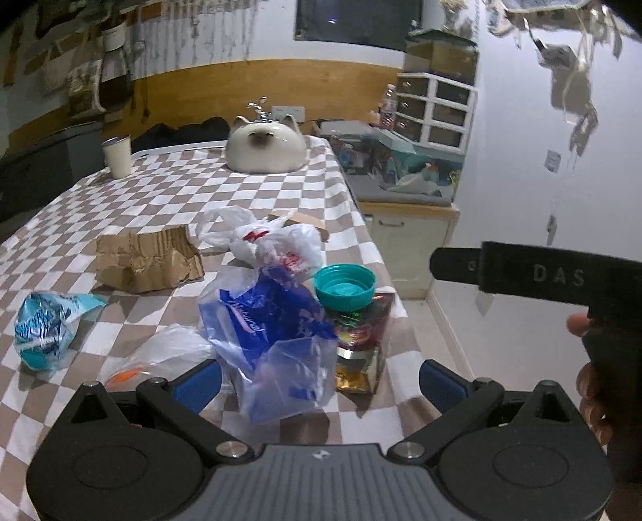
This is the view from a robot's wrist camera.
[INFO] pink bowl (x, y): No pink bowl visible.
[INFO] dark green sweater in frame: No.
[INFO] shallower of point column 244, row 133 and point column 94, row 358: Point column 94, row 358.
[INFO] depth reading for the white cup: 0.556 meters.
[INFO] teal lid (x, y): column 345, row 286
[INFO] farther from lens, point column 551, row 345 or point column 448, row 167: Point column 448, row 167.
